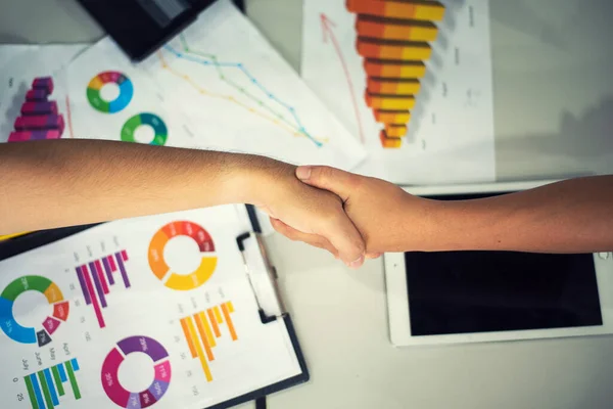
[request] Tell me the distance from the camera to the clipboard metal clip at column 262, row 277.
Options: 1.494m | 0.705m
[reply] 0.705m
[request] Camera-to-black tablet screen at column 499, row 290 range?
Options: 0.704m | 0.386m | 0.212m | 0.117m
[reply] 0.704m
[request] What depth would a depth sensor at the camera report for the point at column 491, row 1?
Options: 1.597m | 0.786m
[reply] 0.786m
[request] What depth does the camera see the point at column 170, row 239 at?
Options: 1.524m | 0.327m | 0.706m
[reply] 0.706m
